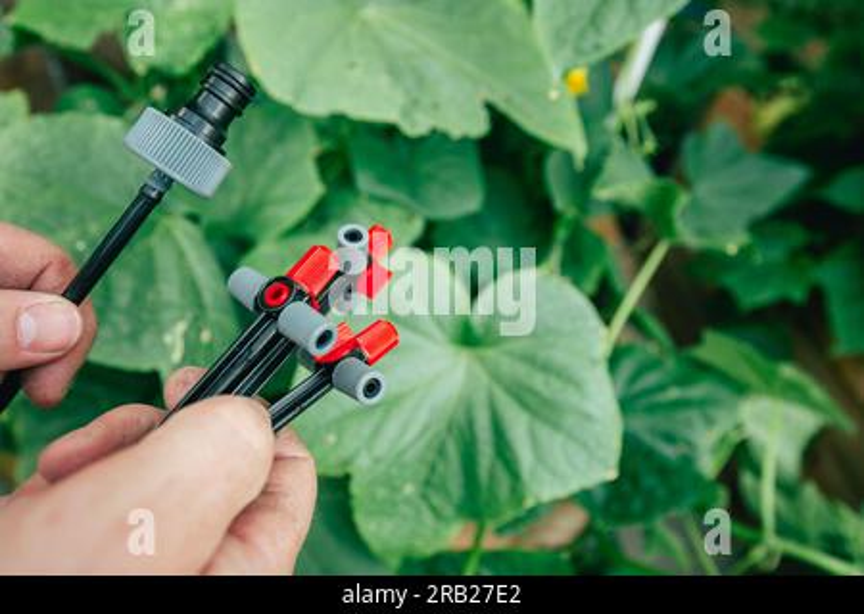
range to the red adjustable nozzle near <363, 342> (millimeters):
354
depth reading for the gray hose connector near <177, 152> (millimeters):
350
the green leaf near <471, 415>_width (millimeters):
125
3D distance between the green leaf near <471, 415> and the red adjustable nozzle near <363, 342> (millimeters):
195
the red adjustable nozzle near <363, 342> physical width (millimeters):
10
